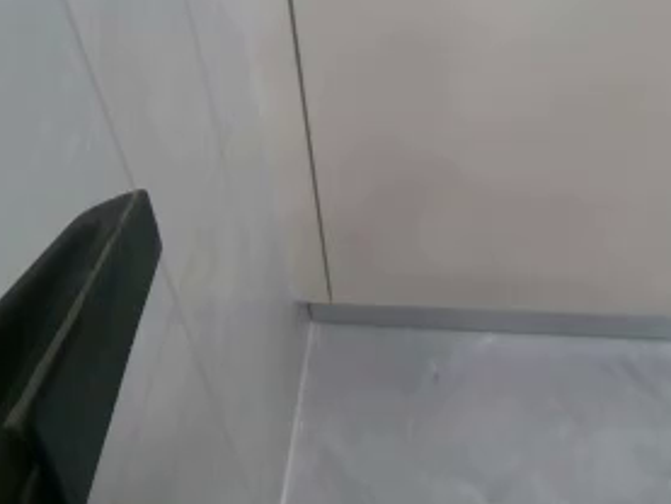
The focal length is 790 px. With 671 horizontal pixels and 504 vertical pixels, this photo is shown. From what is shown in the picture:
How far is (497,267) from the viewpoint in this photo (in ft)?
2.19

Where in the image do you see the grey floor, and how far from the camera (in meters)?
(541, 480), 0.708 meters

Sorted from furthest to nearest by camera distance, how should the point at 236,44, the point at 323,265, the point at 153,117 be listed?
the point at 323,265
the point at 236,44
the point at 153,117

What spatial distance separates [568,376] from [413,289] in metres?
0.20

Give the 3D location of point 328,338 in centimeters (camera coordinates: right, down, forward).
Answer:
(-0.7, 8.8, 81.2)

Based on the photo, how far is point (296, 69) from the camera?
1.702 feet

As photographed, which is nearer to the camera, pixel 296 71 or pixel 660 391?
pixel 296 71

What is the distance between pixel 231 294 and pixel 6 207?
255 millimetres

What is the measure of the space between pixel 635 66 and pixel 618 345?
1.253 ft

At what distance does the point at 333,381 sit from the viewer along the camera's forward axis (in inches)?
30.74

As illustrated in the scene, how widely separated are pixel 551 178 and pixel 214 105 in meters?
0.27

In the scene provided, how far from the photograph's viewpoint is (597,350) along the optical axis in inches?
31.15

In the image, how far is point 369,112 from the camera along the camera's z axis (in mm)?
545

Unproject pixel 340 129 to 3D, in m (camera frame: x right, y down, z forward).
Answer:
(0.003, -0.087, 0.559)

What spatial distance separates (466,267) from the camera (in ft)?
2.20

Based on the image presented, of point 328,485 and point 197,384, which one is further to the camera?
point 328,485

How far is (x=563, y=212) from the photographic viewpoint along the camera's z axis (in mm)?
608

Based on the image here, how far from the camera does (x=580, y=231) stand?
624 millimetres
